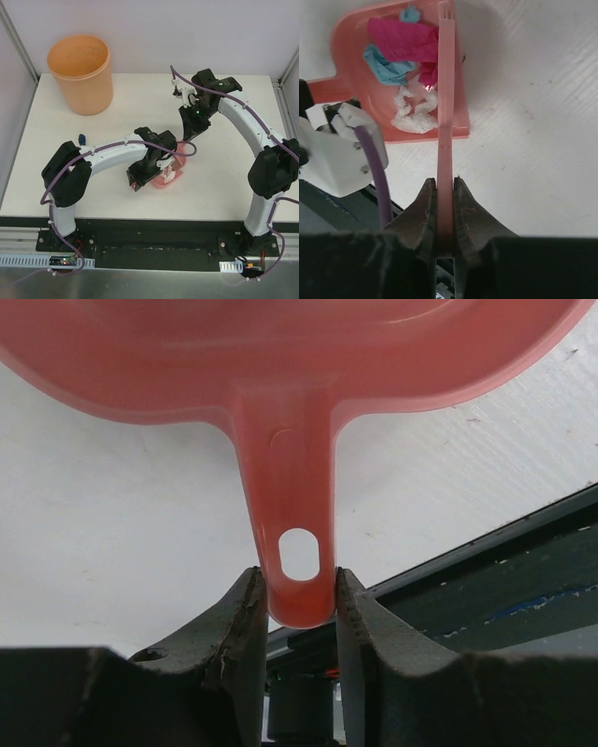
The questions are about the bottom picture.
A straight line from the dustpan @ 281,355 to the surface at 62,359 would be 2.1 inches long.
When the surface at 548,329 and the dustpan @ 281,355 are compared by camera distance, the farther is the dustpan @ 281,355.
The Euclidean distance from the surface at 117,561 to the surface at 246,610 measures 6.9 inches.
